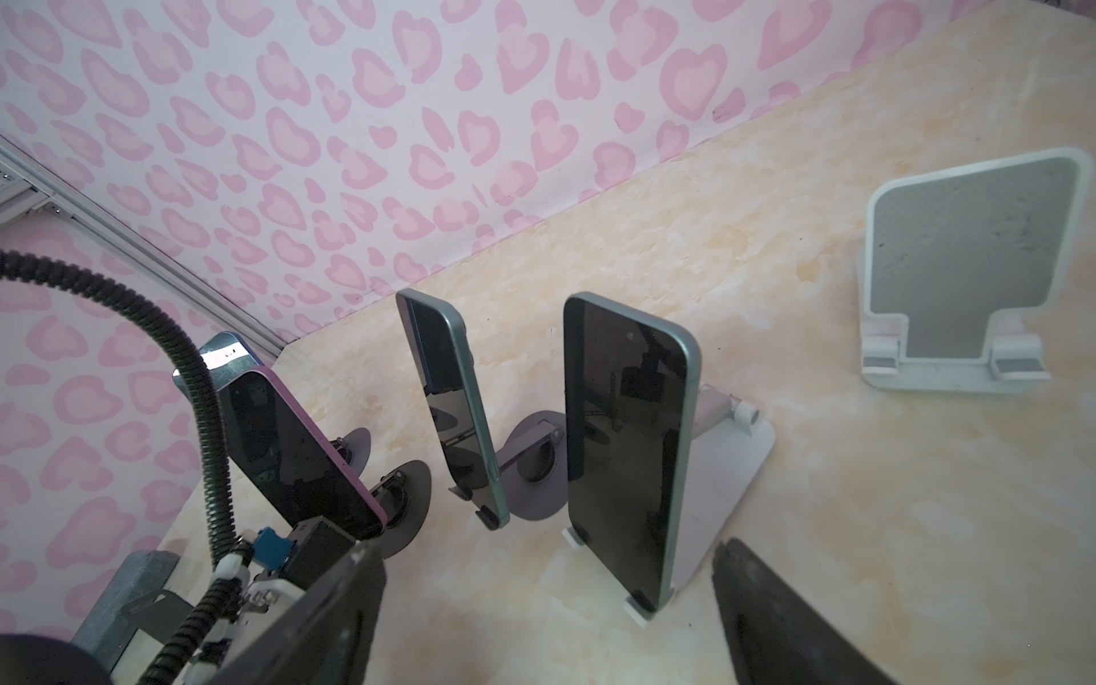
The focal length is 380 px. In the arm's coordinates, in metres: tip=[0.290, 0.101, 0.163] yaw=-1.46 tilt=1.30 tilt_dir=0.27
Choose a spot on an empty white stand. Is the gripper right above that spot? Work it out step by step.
Empty white stand: pixel (966, 260)
Spot straight below the gripper: (699, 656)
Offset right in the image ≈ 0.171 m
Offset up in the image ≈ 0.117 m
Image right, in the arm's axes = (cos(yaw), sin(yaw)) = (cos(-1.46), sin(-1.46)) = (0.111, -0.994)
Image up, in the arm's axes = (-sin(yaw), cos(yaw)) = (0.994, 0.111)
Move = offset right · image right + offset up · image up = 0.171 · (0.111, -0.994) + 0.117 · (0.994, 0.111) = (0.135, -0.157) m
Goal = tip + move = (0.290, 0.101) + (0.135, -0.157) = (0.425, -0.056) m
Distance to move = √(0.135² + (-0.157)²) = 0.207 m
Lined up (within 0.02 m)? 0.207 ≥ 0.02, so no
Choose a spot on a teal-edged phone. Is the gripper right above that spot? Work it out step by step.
Teal-edged phone: pixel (458, 409)
Spot straight below the gripper: (699, 656)
Offset right in the image ≈ -0.083 m
Offset up in the image ≈ 0.104 m
Image right, in the arm's axes = (cos(yaw), sin(yaw)) = (cos(-1.46), sin(-1.46)) = (0.111, -0.994)
Image up, in the arm's axes = (-sin(yaw), cos(yaw)) = (0.994, 0.111)
Move = offset right · image right + offset up · image up = -0.083 · (0.111, -0.994) + 0.104 · (0.994, 0.111) = (0.094, 0.094) m
Goal = tip + move = (0.290, 0.101) + (0.094, 0.094) = (0.384, 0.195) m
Distance to move = √(0.094² + 0.094²) = 0.133 m
Lined up (within 0.02 m)? 0.133 ≥ 0.02, so no
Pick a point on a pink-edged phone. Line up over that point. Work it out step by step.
Pink-edged phone: pixel (296, 450)
Spot straight below the gripper: (699, 656)
Offset right in the image ≈ -0.225 m
Offset up in the image ≈ 0.116 m
Image right, in the arm's axes = (cos(yaw), sin(yaw)) = (cos(-1.46), sin(-1.46)) = (0.111, -0.994)
Image up, in the arm's axes = (-sin(yaw), cos(yaw)) = (0.994, 0.111)
Move = offset right · image right + offset up · image up = -0.225 · (0.111, -0.994) + 0.116 · (0.994, 0.111) = (0.090, 0.237) m
Goal = tip + move = (0.290, 0.101) + (0.090, 0.237) = (0.380, 0.338) m
Distance to move = √(0.090² + 0.237²) = 0.254 m
Already lined up (within 0.02 m)? 0.254 ≥ 0.02, so no
